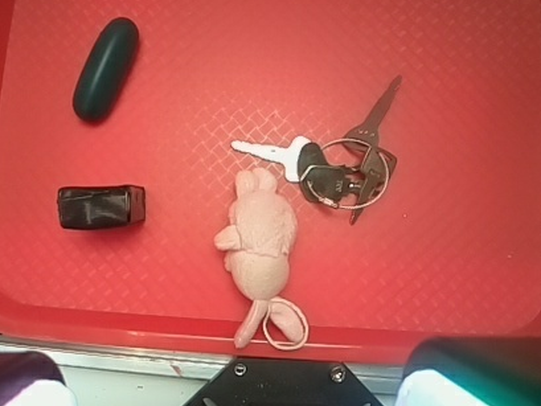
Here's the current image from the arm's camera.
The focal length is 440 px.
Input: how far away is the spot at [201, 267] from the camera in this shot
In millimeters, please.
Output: 287
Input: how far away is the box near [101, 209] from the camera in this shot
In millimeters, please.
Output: 253
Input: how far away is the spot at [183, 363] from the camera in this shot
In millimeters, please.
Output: 282
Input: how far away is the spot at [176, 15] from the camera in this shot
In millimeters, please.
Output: 309
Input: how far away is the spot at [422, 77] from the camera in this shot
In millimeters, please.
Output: 317
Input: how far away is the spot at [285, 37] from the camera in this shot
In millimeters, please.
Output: 313
